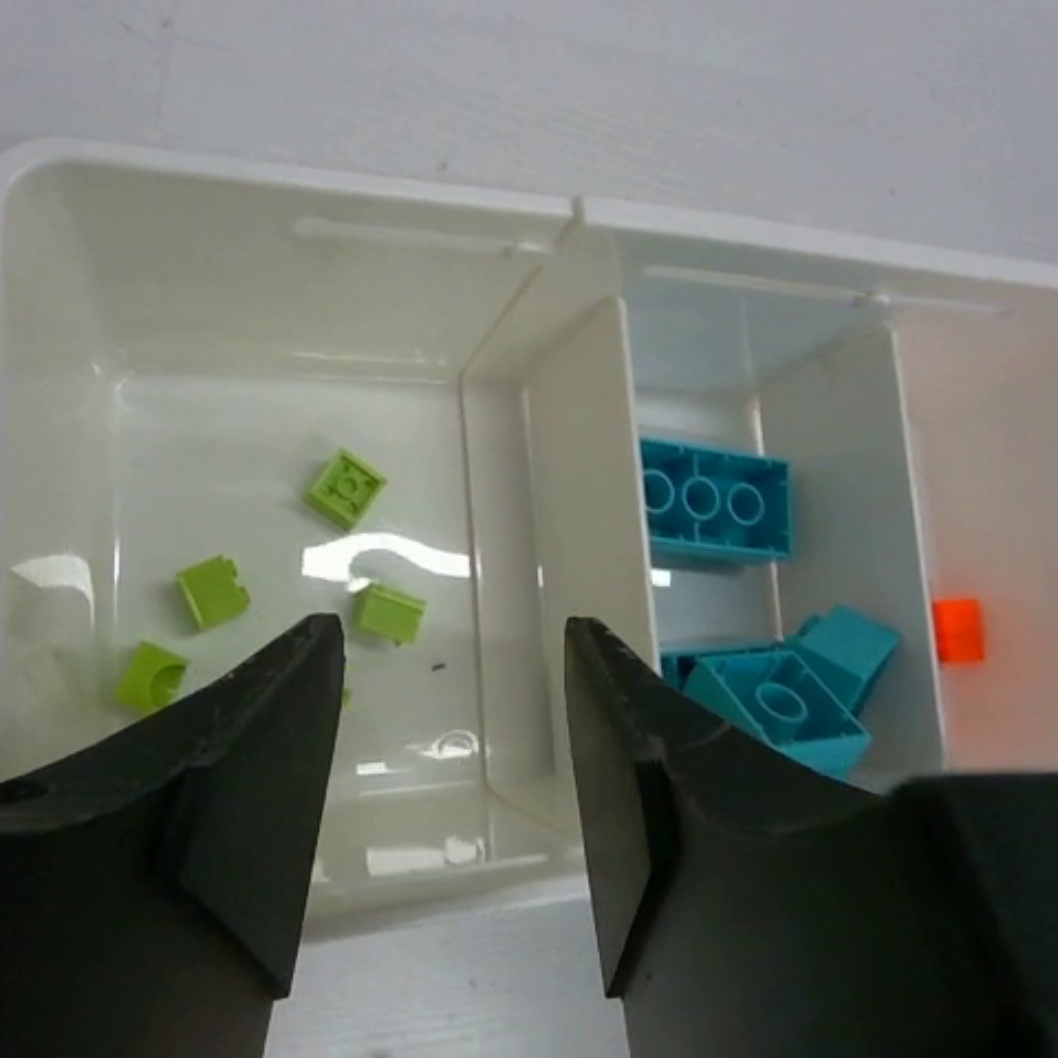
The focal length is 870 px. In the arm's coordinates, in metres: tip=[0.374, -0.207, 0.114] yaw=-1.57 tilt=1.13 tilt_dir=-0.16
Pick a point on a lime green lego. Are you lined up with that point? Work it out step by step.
Lime green lego: pixel (349, 483)
Where the gripper would land if it went straight down: (358, 672)
Error right in the picture ≈ -0.006 m
Error up in the picture ≈ 0.052 m
Picture right, in the arm's axes = (cos(yaw), sin(yaw)) = (cos(-1.57), sin(-1.57)) = (0.001, -1.000)
Picture up, in the arm's axes = (-sin(yaw), cos(yaw)) = (1.000, 0.001)
Move = error right × picture right + error up × picture up = -0.006 × (0.001, -1.000) + 0.052 × (1.000, 0.001) = (0.052, 0.006) m
Target = tip + move = (0.374, -0.207) + (0.052, 0.006) = (0.426, -0.201) m
Length of the move = √(0.052² + 0.006²) = 0.052 m
Lined up (within 0.02 m)? 0.052 ≥ 0.02, so no
